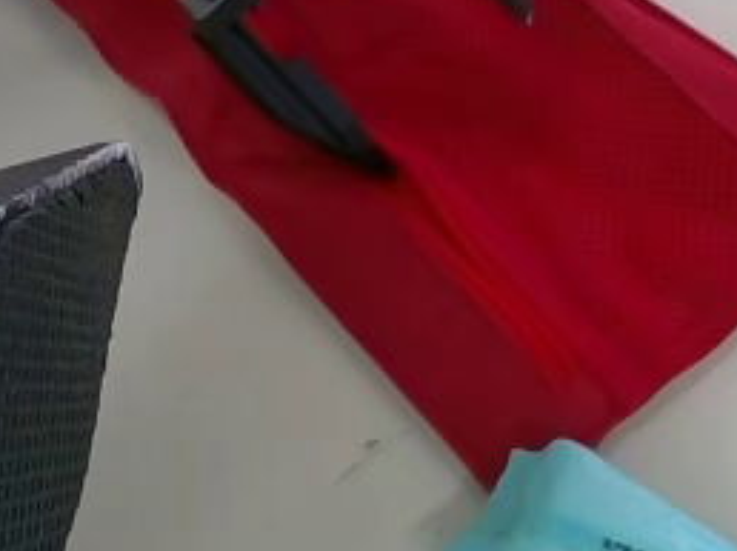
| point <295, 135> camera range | 34.2 centimeters. |
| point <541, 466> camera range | 27.9 centimeters. |
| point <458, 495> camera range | 31.1 centimeters. |
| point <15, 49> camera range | 36.6 centimeters. |
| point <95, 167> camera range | 9.5 centimeters. |
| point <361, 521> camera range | 30.2 centimeters. |
